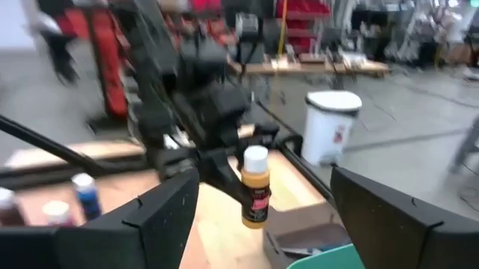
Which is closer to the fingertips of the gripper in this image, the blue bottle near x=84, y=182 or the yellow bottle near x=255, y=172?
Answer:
the yellow bottle
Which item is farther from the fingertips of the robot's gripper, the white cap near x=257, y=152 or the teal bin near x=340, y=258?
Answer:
the teal bin
